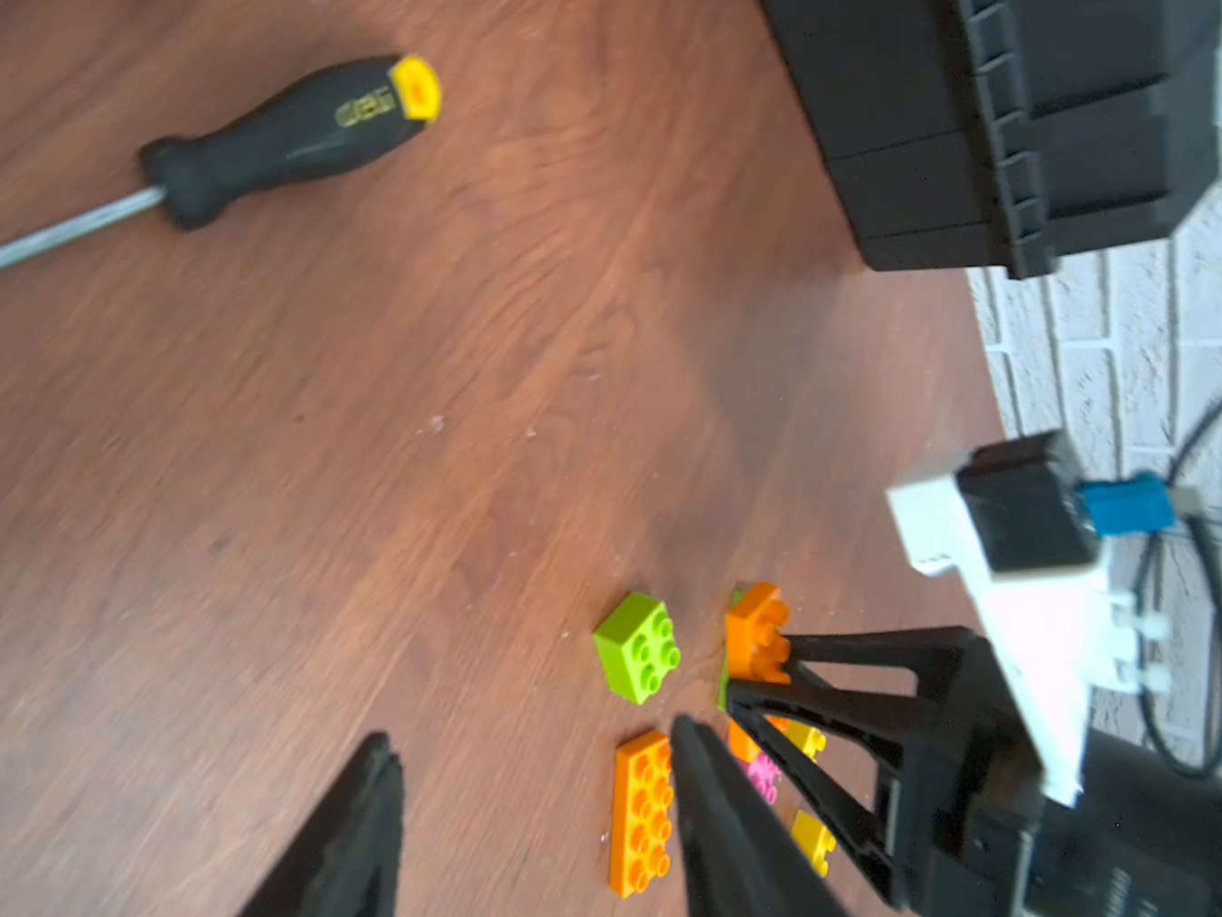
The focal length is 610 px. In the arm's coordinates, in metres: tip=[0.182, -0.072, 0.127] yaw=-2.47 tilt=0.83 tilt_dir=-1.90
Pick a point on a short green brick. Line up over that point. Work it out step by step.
Short green brick: at (633, 639)
Spot straight below the gripper: (271, 551)
Error right in the image ≈ 0.147 m
Error up in the image ≈ -0.063 m
Image right, in the arm's axes = (cos(yaw), sin(yaw)) = (cos(-2.47), sin(-2.47)) = (-0.783, -0.622)
Image up, in the arm's axes = (-sin(yaw), cos(yaw)) = (0.622, -0.783)
Move = error right · image right + error up · image up = 0.147 · (-0.783, -0.622) + (-0.063) · (0.622, -0.783) = (-0.154, -0.042) m
New position = tip + move = (0.182, -0.072) + (-0.154, -0.042) = (0.028, -0.114) m
Distance to move = √((-0.154)² + (-0.042)²) = 0.160 m
Lined up to begin with (within 0.02 m)? 0.160 ≥ 0.02, so no
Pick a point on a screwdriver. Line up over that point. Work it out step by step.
Screwdriver: at (355, 108)
Spot straight below the gripper: (271, 551)
Error right in the image ≈ 0.019 m
Error up in the image ≈ 0.124 m
Image right, in the arm's axes = (cos(yaw), sin(yaw)) = (cos(-2.47), sin(-2.47)) = (-0.783, -0.622)
Image up, in the arm's axes = (-sin(yaw), cos(yaw)) = (0.622, -0.783)
Move = error right · image right + error up · image up = 0.019 · (-0.783, -0.622) + 0.124 · (0.622, -0.783) = (0.062, -0.109) m
New position = tip + move = (0.182, -0.072) + (0.062, -0.109) = (0.244, -0.181) m
Distance to move = √(0.062² + (-0.109)²) = 0.125 m
Lined up to begin with (within 0.02 m)? 0.125 ≥ 0.02, so no
